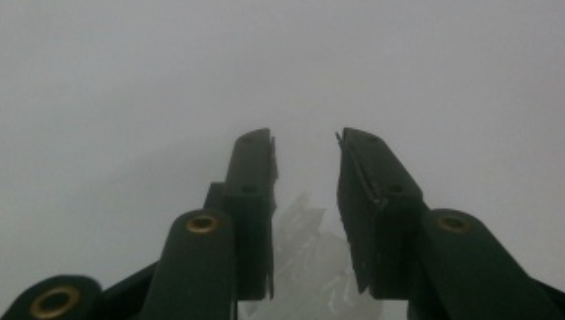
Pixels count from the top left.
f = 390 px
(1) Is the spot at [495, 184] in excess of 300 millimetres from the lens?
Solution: No
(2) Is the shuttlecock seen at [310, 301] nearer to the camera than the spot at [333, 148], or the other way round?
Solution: The shuttlecock seen at [310, 301]
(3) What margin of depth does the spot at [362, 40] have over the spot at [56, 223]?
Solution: 68 millimetres
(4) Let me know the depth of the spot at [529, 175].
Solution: 184 millimetres
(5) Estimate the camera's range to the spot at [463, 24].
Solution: 235 millimetres
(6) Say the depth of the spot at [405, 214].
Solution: 76 millimetres
